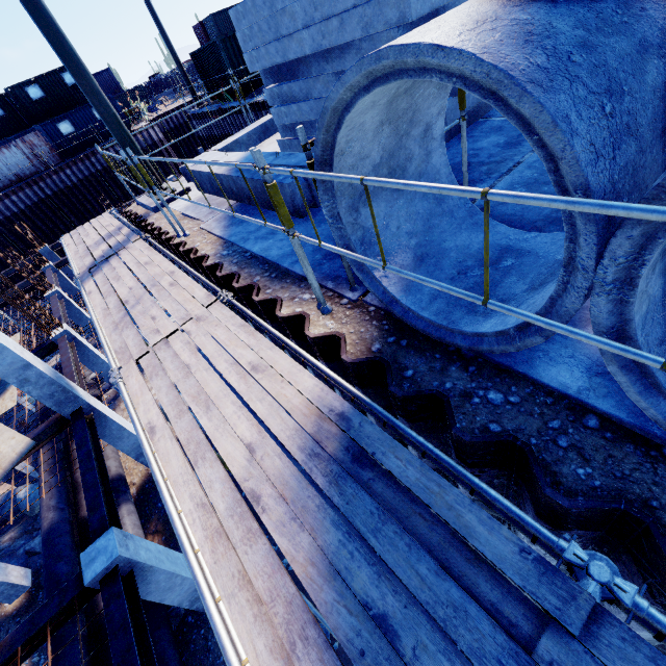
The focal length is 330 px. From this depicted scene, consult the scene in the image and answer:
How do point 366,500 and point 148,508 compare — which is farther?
point 148,508

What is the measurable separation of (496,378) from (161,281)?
479 cm

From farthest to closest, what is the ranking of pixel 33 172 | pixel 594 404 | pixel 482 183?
pixel 33 172 → pixel 482 183 → pixel 594 404

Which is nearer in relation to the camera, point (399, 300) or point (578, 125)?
point (578, 125)

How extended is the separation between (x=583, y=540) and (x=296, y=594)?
1.59 metres

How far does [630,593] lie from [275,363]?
2507 mm

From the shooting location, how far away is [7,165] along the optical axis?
24750 mm

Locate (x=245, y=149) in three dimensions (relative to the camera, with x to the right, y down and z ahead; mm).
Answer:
(-2261, -4723, 8562)

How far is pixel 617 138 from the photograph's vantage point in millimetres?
1183

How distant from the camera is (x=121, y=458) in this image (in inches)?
480

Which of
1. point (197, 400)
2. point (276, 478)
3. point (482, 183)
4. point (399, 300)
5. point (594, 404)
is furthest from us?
point (482, 183)

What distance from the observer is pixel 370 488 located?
2.01 m

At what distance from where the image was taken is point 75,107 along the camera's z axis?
90.5ft

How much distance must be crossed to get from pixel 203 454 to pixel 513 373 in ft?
7.43

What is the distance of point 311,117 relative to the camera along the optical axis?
609cm

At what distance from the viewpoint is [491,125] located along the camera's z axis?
4.86m

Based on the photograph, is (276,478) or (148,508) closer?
(276,478)

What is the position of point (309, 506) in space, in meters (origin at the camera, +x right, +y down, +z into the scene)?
(-0.14, 1.04, 2.01)

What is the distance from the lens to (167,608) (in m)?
8.30

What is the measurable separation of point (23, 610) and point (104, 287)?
38.2 feet

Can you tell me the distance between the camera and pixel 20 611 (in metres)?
10.1

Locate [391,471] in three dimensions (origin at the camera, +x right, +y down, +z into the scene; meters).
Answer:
(0.35, 0.83, 2.00)

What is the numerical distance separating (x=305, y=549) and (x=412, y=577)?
0.59 meters
